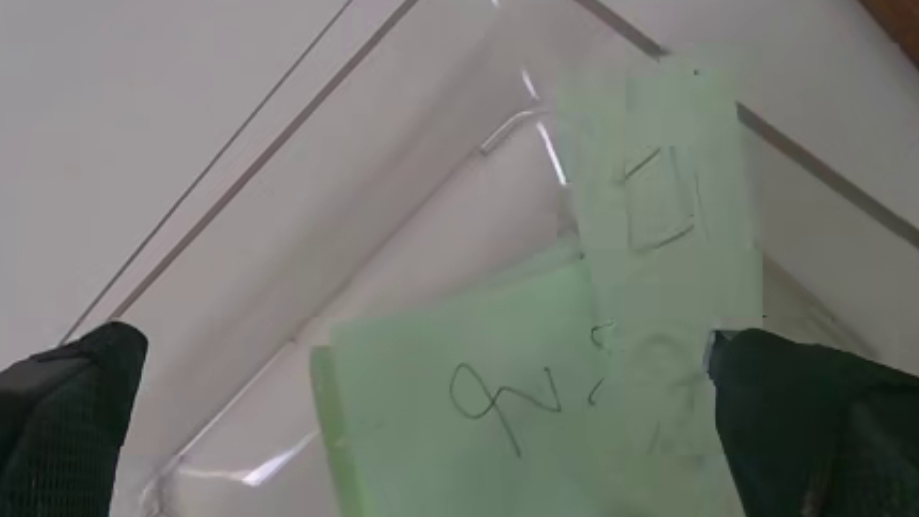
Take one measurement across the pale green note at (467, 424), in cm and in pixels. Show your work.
True span ≈ 5.4 cm
Edges: (331, 461), (589, 391)
Span in pixels = √((589 − 331)² + (461 − 391)²) = 267 px
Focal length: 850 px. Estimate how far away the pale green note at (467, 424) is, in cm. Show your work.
Depth = focal length × true span ÷ span in pixels = 850 × 5.4 ÷ 267 = 17.2 cm
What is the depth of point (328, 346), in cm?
18.2
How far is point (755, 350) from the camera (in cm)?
9.0
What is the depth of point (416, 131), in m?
0.192
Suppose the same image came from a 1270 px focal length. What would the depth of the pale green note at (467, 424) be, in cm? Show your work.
Depth = focal length × true span ÷ span in pixels = 1270 × 5.4 ÷ 267 = 25.7 cm
